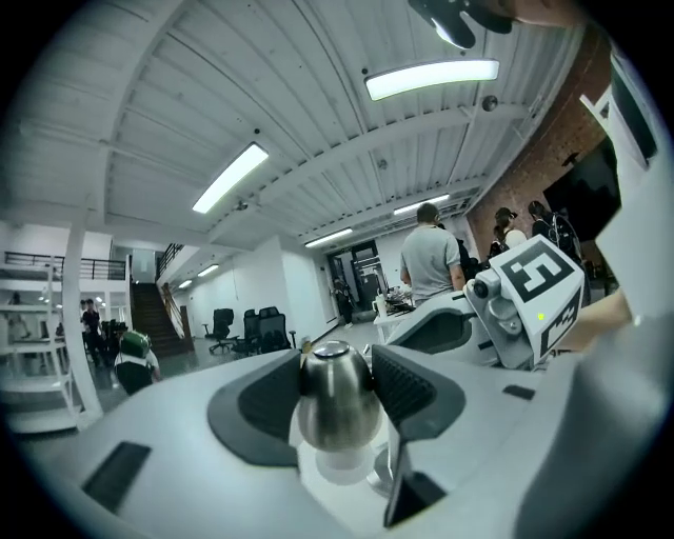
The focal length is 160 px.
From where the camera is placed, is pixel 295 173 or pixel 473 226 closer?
pixel 295 173

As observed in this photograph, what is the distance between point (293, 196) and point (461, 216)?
16.278 feet

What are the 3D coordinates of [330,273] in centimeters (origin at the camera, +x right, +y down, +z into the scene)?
(-23.5, 11.9, 503.9)

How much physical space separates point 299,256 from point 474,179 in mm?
4877

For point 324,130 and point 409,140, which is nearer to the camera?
point 324,130

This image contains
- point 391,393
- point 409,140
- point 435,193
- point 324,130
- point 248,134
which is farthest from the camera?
point 435,193

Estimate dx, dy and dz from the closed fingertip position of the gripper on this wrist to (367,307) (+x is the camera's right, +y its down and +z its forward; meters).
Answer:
(0.897, 1.130, 4.642)

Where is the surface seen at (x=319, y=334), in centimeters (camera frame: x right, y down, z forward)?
(-48.0, 174.6, 407.8)

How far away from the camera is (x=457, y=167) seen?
2.40 m

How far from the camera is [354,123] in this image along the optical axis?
4.736 ft

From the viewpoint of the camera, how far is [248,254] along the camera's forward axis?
393.4 centimetres

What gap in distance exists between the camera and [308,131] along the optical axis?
142.6cm

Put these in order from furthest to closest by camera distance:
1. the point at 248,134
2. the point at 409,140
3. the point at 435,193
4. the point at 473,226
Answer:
1. the point at 473,226
2. the point at 435,193
3. the point at 409,140
4. the point at 248,134

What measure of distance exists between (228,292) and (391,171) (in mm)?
4979

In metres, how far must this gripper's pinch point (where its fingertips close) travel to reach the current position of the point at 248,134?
2.08

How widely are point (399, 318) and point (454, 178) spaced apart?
3.42 metres

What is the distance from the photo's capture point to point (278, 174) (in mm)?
1981

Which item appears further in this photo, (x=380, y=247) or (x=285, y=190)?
(x=380, y=247)

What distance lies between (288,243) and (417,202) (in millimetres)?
3265

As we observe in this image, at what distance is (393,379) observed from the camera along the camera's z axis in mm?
69

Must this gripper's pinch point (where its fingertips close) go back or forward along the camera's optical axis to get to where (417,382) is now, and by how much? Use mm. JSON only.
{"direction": "back", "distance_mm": 57}

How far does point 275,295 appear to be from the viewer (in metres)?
3.60

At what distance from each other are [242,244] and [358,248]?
329.1 centimetres

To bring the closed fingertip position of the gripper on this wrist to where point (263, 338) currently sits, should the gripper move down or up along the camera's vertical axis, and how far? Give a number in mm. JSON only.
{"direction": "down", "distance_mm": 1104}

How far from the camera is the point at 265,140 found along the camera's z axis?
139.4 centimetres

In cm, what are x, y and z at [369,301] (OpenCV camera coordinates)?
(96.7, 98.6, 475.0)

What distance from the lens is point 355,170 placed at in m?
2.28
